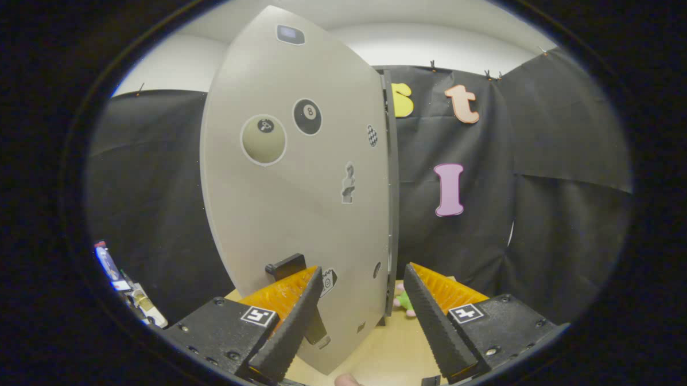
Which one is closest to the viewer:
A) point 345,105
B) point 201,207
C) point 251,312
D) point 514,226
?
point 251,312

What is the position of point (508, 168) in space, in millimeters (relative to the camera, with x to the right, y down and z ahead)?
(915, -171, 746)

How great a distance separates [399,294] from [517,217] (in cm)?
82.2

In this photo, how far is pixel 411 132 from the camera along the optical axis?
88.6 cm

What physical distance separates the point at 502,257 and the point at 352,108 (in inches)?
49.84

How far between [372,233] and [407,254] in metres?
0.76

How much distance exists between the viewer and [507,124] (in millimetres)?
704

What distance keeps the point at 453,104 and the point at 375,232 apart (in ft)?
3.10

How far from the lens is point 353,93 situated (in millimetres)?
284

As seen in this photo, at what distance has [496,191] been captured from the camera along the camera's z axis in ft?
2.59

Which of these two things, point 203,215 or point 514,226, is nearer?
point 514,226

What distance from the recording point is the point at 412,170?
91.3cm

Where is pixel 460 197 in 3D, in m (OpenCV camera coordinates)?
(0.616, 0.023, 0.864)

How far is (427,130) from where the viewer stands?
2.827 feet

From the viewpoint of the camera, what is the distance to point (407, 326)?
1.652 feet

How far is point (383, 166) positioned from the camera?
15.42 inches
